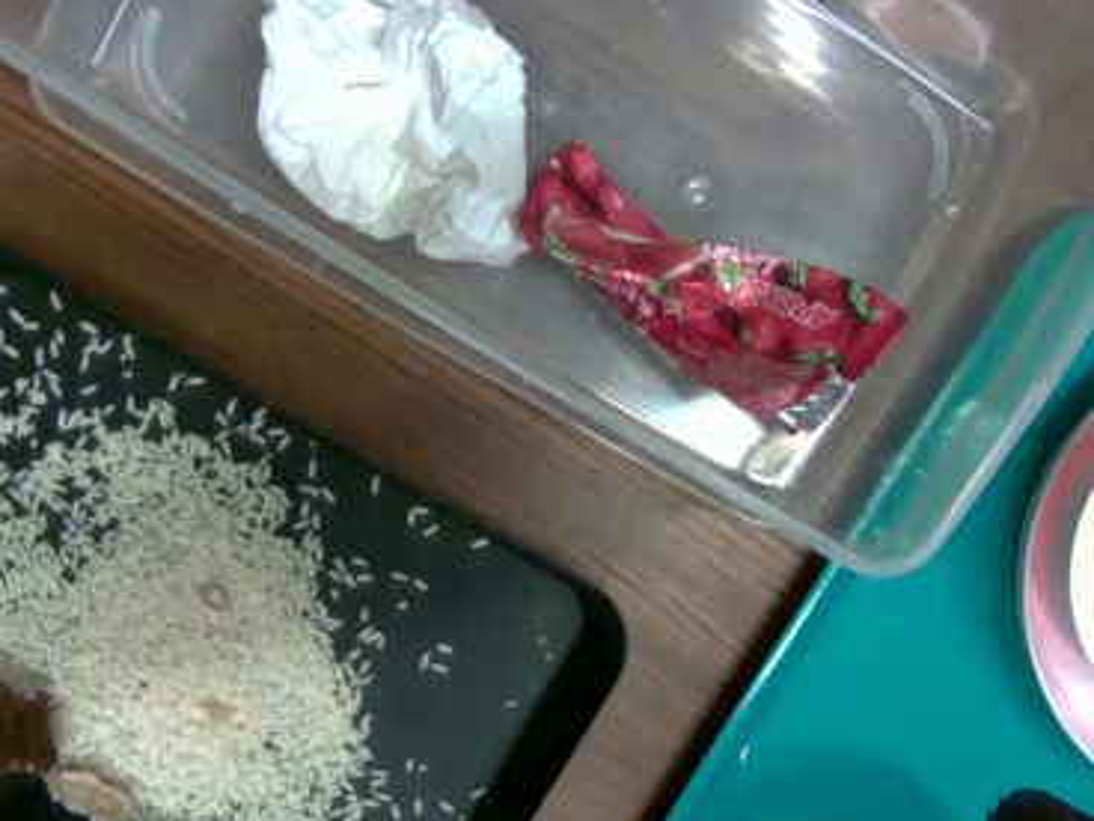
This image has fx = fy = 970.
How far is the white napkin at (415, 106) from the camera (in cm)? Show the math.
Physical size ~ 8.4 cm
Endpoints: (259, 109), (521, 104)
Size in the image = sqrt((521 - 259)**2 + (109 - 104)**2) = 262 px
Distance from the camera = focal length * physical size / size in the image = 970 * 8.4 / 262 = 31.1 cm
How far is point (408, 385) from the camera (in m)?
0.353
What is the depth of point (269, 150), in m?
0.306
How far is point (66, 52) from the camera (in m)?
0.323
